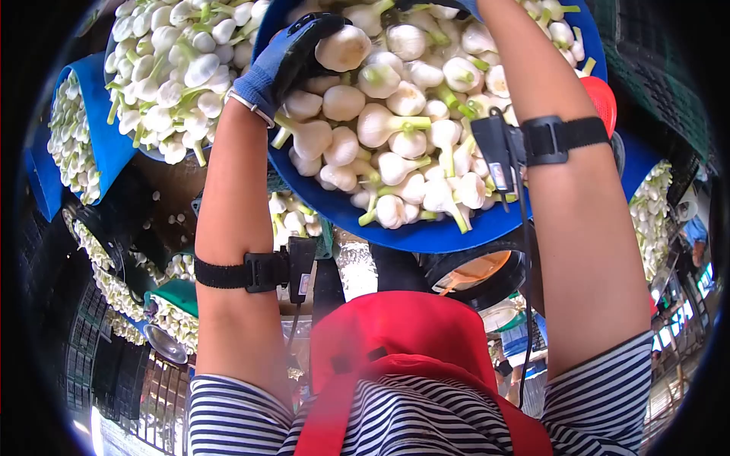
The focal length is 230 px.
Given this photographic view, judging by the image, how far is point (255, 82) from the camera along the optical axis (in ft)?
0.534

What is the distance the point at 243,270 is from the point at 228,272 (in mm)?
14

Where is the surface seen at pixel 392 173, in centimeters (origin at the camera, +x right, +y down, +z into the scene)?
(3.0, -8.3, 33.2)

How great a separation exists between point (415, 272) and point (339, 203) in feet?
0.808

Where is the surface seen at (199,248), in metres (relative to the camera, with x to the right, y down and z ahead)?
(-0.157, 0.016, 0.169)

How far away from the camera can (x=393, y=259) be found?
0.592 m

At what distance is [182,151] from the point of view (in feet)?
1.252

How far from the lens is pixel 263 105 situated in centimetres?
17.9

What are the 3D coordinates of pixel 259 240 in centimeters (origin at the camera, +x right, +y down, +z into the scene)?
(-10.3, 0.9, 19.7)

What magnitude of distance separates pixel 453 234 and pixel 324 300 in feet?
1.543

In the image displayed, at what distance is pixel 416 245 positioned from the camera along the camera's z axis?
0.419 meters

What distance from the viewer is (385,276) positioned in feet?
1.862

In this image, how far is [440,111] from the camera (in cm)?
30.5

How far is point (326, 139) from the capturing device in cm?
27.7

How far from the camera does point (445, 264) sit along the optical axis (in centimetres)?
57.2

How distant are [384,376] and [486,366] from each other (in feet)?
0.924
